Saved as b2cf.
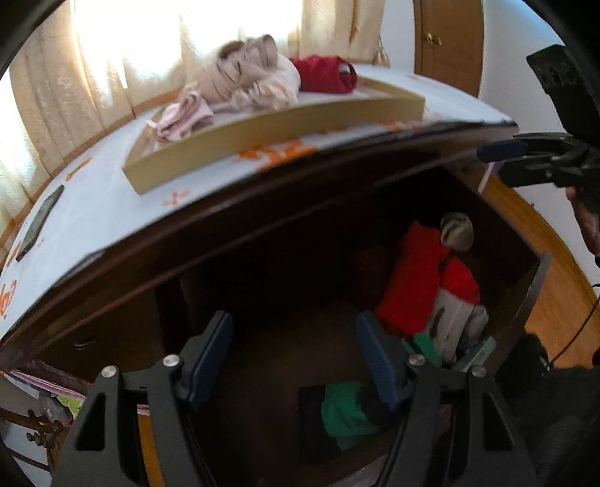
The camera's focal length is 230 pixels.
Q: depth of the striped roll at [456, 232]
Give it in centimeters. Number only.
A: 23.4
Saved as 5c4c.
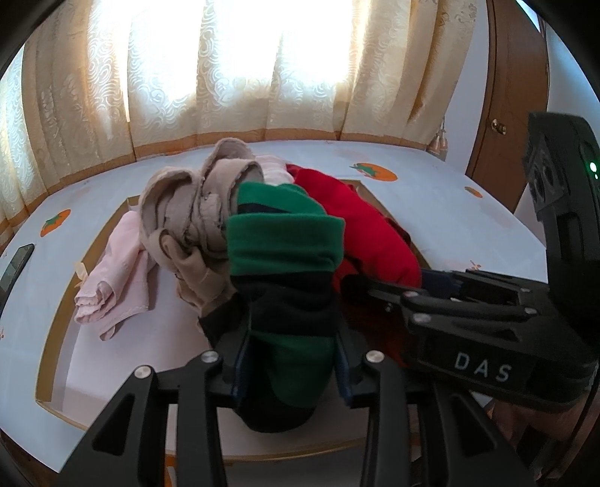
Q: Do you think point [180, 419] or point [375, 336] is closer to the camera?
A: point [180, 419]
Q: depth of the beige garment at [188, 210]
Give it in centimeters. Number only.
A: 12.0
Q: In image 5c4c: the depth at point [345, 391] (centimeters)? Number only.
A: 6.6
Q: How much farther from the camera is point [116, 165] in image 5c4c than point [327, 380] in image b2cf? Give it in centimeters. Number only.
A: 20.2
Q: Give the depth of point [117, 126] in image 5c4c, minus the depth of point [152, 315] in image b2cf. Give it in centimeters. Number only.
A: 16.4
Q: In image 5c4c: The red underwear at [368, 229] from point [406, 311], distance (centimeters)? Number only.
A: 5.9
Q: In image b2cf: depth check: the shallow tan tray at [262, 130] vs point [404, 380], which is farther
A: shallow tan tray at [262, 130]
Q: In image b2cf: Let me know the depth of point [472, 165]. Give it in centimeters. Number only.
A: 36.8
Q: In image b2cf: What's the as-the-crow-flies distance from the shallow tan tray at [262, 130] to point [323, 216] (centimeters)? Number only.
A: 19.0
